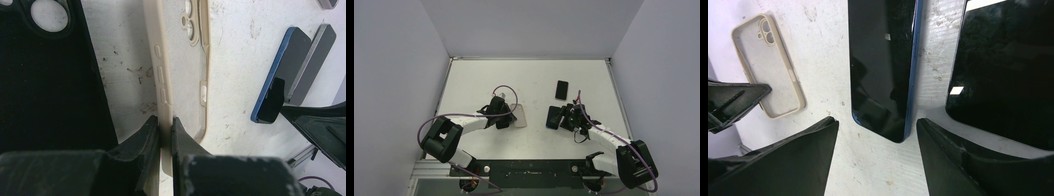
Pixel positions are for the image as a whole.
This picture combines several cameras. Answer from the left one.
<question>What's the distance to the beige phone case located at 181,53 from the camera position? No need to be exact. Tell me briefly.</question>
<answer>Approximately 6 inches.</answer>
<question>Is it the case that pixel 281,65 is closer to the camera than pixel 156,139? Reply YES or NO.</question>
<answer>NO.</answer>
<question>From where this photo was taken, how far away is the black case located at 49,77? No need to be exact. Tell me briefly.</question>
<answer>Roughly 4 inches.</answer>
